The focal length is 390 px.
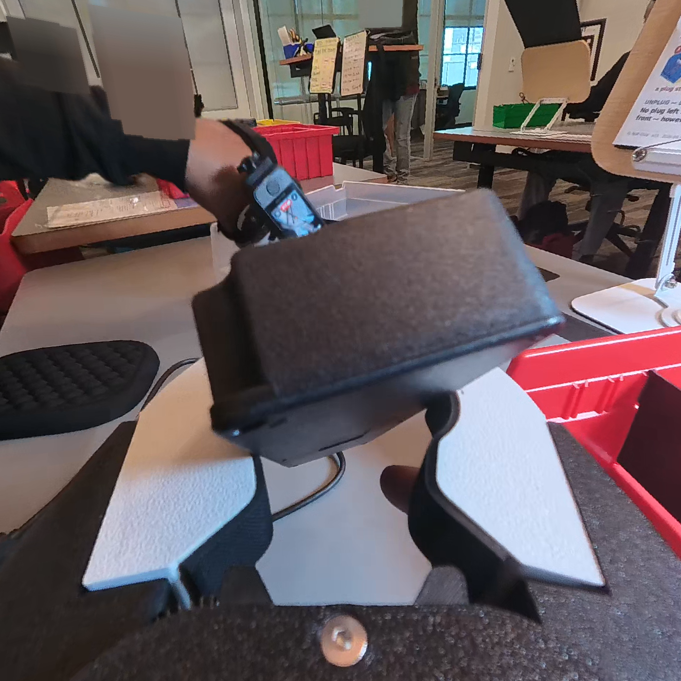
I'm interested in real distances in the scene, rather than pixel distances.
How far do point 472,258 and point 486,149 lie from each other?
2.43 metres

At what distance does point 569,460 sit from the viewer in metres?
0.08

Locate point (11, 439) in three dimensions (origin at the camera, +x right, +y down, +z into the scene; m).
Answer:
(-0.279, 0.084, 0.330)

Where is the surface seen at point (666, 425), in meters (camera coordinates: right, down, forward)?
(0.191, 0.050, 0.226)

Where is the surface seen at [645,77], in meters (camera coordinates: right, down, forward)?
(0.298, -0.257, 0.397)

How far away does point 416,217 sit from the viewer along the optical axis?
0.05 metres

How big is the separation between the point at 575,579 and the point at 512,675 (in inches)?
0.83

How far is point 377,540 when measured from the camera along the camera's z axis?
9.20 inches

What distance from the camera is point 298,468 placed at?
28.5 centimetres

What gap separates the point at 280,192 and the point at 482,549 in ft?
1.16

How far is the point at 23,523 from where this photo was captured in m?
0.26

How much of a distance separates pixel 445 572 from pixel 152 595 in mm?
44

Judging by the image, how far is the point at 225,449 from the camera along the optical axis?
0.08 metres

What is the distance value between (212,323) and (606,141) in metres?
0.52

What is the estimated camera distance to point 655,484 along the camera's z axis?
0.775ft

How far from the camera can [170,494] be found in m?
0.07

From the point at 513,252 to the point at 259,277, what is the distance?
3.3cm

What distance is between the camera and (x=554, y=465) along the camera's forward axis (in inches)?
3.04
